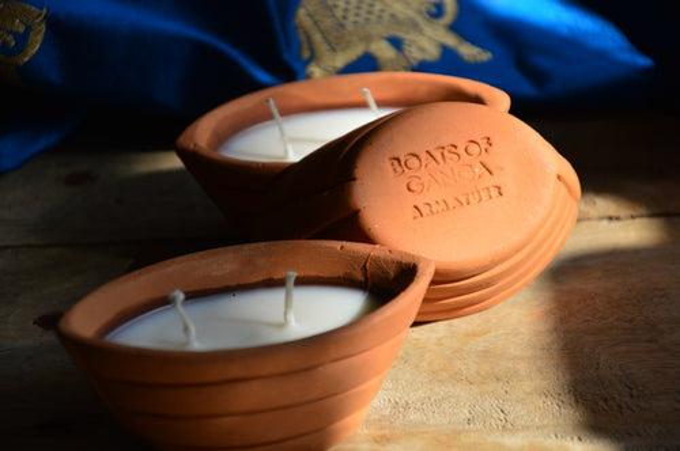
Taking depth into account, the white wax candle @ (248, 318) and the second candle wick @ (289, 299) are 15mm apart.
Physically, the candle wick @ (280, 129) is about 26mm in length.
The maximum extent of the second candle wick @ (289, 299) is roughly 17mm.
